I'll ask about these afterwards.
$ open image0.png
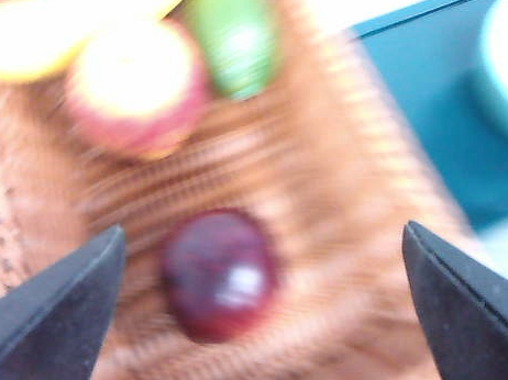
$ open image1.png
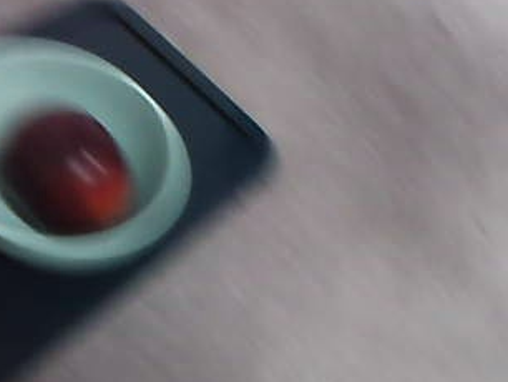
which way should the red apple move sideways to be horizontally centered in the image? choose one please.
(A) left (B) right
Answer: (B) right
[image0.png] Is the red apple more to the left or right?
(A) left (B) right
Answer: (A) left
